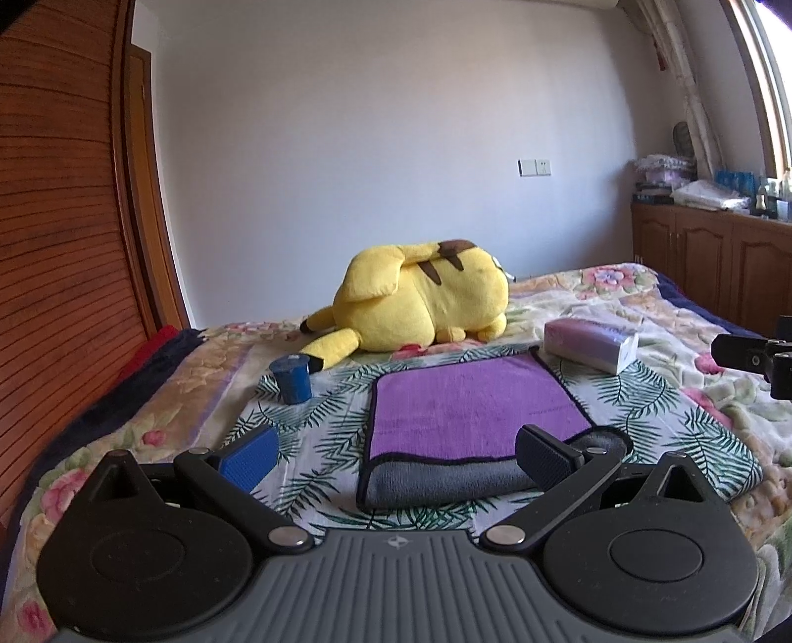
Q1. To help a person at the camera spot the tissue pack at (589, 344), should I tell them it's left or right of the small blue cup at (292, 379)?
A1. Right

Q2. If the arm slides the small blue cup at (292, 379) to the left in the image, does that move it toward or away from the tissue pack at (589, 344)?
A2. Away from

